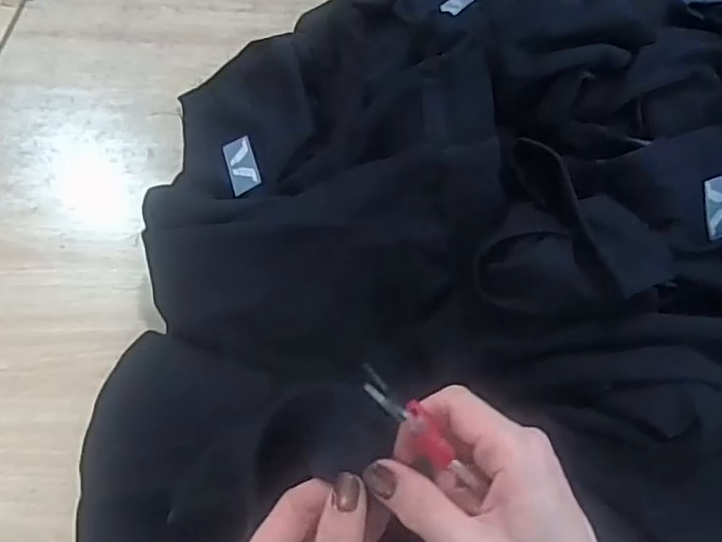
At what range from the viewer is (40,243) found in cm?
64.9

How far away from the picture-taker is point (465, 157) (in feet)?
1.53

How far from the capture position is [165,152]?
70.4 centimetres

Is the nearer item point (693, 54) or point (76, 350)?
point (693, 54)

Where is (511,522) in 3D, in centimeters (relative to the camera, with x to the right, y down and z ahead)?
(6.5, 10.6, 27.1)

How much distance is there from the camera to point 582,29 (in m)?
0.50

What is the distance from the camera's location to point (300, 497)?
29.9 centimetres

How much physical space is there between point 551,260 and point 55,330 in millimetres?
448

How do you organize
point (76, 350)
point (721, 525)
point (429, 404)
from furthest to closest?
point (76, 350)
point (721, 525)
point (429, 404)

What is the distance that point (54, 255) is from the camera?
641 millimetres

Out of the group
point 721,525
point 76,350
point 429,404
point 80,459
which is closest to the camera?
point 429,404

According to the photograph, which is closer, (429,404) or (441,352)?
(429,404)

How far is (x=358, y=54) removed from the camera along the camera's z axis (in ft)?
1.81

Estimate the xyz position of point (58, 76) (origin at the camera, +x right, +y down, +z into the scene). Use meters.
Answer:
(-0.355, -0.234, 0.757)

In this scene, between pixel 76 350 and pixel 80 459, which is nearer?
pixel 80 459

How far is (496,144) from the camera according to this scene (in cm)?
47.2

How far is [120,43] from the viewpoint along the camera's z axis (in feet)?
2.57

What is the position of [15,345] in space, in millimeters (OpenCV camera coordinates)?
(-308, 64, 601)

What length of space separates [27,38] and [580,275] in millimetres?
728

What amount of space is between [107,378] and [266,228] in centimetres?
19.0

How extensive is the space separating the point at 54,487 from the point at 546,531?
41.3cm

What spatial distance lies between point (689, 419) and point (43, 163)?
674mm

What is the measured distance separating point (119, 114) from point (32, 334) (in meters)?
0.27
